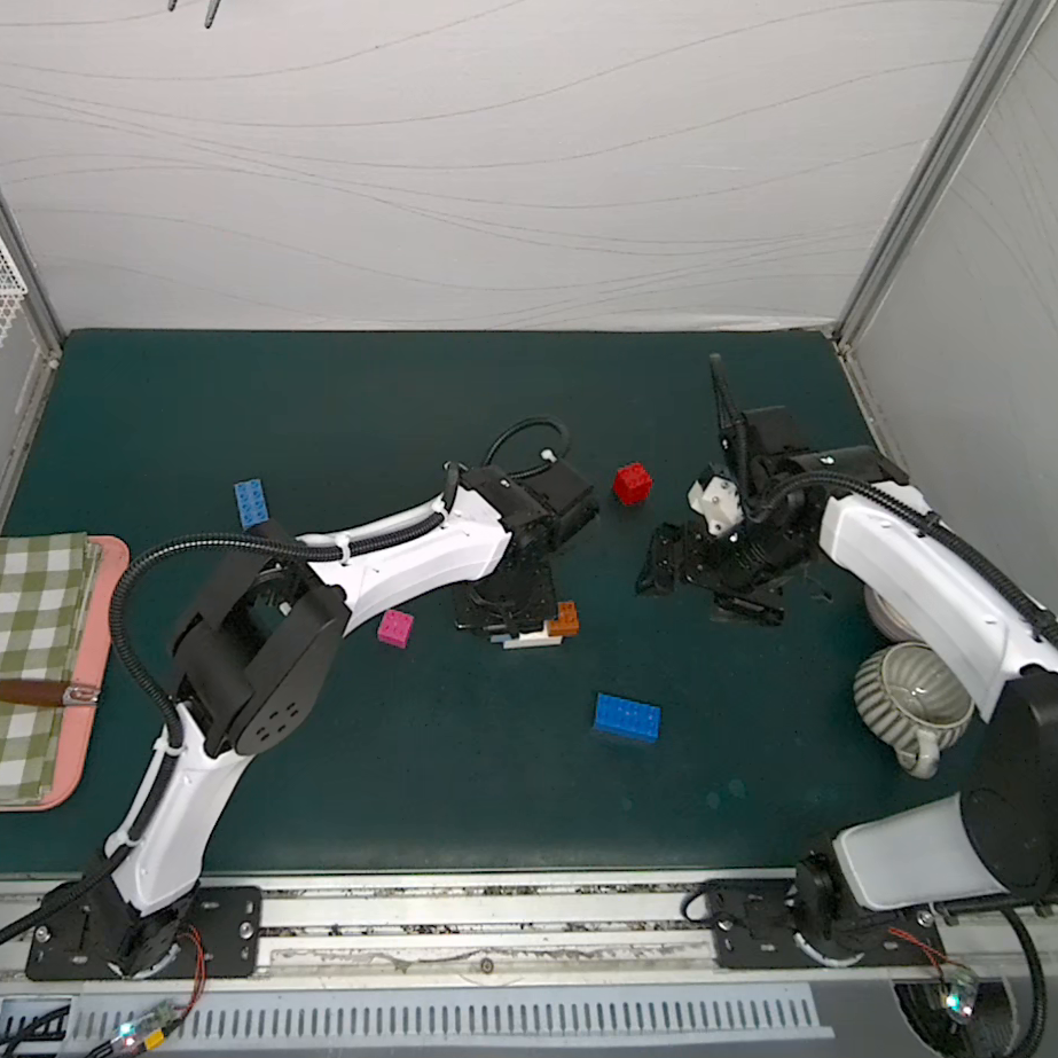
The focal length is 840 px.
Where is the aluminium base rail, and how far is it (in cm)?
(492, 926), 76.3 cm
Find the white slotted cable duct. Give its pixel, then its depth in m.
(753, 1010), 0.718 m
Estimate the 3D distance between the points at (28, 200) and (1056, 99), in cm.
120.1
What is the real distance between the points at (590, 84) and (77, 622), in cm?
84.8
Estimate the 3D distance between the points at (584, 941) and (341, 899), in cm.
22.3
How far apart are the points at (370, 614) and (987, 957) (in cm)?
67.8
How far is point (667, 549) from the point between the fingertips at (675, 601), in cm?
9.7
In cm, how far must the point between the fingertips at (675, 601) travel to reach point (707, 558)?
10.4
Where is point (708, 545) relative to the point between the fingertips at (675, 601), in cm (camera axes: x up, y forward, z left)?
7.0, -7.8, -0.7
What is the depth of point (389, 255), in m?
1.163
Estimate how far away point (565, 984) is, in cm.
72.8
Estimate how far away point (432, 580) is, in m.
0.614
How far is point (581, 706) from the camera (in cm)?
88.6
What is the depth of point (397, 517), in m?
0.614
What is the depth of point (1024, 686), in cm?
44.4
